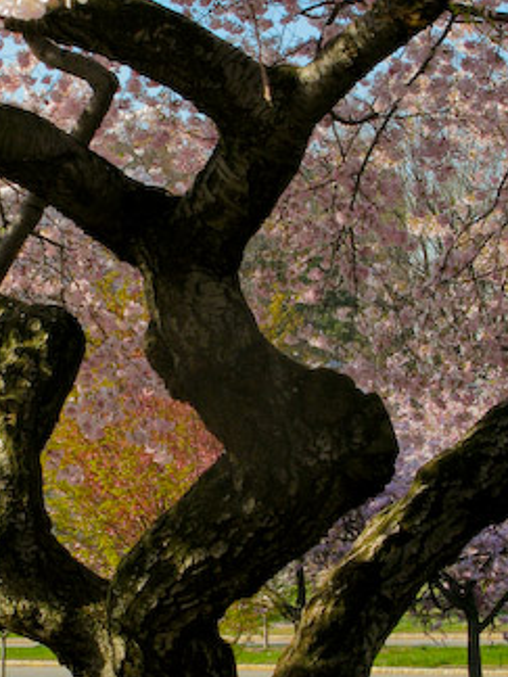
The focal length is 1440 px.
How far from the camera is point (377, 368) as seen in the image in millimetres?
14721

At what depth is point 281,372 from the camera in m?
6.64

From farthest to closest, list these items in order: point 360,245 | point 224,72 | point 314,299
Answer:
1. point 314,299
2. point 360,245
3. point 224,72

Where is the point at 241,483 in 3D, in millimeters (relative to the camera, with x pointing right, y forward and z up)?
(-57, 6392, -646)

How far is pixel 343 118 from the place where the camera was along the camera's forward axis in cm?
1032

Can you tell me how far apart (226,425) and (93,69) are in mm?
2528

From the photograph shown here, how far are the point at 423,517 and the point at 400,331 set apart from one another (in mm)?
6403

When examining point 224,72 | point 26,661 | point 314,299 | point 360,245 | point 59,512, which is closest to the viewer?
point 224,72

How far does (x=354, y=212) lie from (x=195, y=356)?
461cm

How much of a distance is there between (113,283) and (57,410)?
20.1 feet

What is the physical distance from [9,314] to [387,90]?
4768 millimetres

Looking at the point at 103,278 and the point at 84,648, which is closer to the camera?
the point at 84,648

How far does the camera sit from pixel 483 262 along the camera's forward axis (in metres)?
13.0

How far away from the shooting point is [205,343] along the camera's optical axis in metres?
6.63

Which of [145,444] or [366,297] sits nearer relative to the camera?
[366,297]

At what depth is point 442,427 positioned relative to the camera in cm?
2135

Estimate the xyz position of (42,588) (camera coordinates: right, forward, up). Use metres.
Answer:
(-0.97, 6.55, -1.15)

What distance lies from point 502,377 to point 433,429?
25.8ft

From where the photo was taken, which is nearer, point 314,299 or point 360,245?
point 360,245

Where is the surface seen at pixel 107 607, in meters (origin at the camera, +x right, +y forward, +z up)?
(-0.66, 6.42, -1.21)

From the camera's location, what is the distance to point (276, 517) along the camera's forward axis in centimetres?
631

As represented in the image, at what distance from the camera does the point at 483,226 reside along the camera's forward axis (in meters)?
12.4

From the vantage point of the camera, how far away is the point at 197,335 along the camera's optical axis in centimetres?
665
